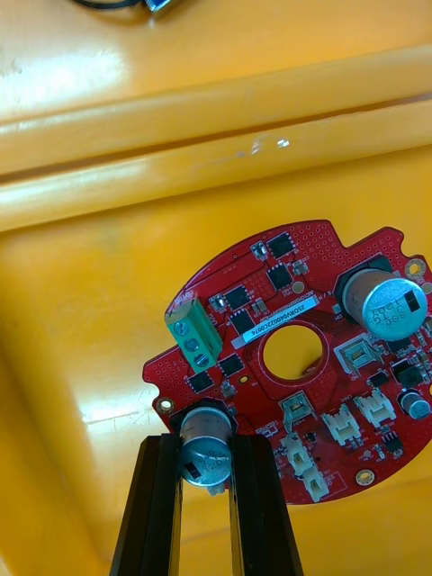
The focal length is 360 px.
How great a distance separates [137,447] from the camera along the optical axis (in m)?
0.240

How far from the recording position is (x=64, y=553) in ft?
0.760

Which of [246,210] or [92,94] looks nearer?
[92,94]

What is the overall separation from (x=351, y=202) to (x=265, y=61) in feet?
0.281

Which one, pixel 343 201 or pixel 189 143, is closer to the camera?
pixel 189 143

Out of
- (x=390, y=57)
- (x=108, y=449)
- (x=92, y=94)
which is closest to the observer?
(x=390, y=57)

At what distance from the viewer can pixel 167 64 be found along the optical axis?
164mm

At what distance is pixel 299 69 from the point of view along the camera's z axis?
11.5cm

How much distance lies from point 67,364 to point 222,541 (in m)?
0.196

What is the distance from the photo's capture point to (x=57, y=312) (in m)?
0.200

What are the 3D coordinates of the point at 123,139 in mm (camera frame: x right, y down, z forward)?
(-27, -45, 114)

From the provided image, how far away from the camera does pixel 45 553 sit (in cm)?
21.4

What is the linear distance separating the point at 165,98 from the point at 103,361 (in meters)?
0.156

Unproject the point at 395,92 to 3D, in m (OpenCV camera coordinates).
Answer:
(0.064, -0.063, 0.119)

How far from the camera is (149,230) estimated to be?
190 mm

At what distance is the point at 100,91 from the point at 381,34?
13.8 centimetres

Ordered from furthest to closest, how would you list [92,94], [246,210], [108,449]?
[108,449], [246,210], [92,94]

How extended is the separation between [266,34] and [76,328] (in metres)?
0.182

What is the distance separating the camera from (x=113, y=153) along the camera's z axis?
11.5 centimetres

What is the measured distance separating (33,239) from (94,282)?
3.8 cm

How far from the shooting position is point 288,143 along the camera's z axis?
0.120 metres

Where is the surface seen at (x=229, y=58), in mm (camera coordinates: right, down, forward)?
(11, -105, 166)

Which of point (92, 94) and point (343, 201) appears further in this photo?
point (343, 201)
